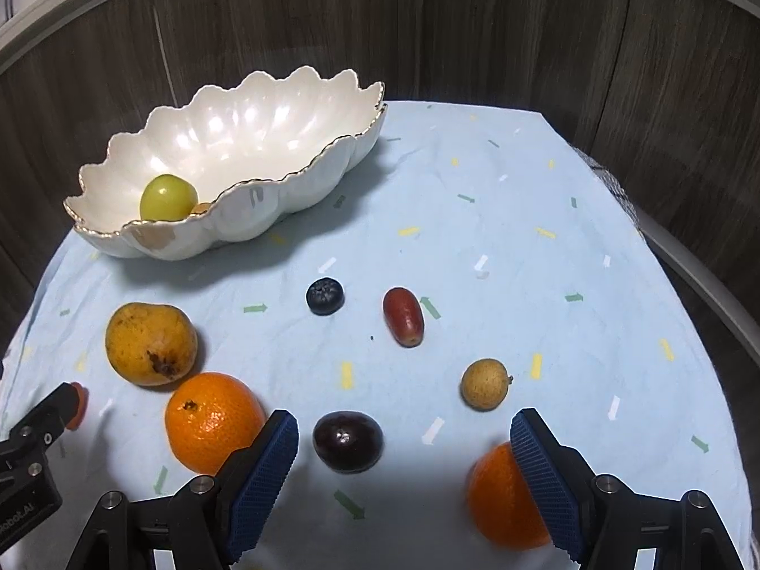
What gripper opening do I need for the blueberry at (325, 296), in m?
0.021 metres
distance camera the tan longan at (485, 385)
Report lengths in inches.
5.8 inches
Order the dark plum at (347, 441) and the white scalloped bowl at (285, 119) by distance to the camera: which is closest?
the dark plum
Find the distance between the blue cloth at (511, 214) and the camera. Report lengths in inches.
9.6 inches
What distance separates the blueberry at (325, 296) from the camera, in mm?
185 millimetres
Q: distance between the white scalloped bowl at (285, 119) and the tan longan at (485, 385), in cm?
33.0 centimetres
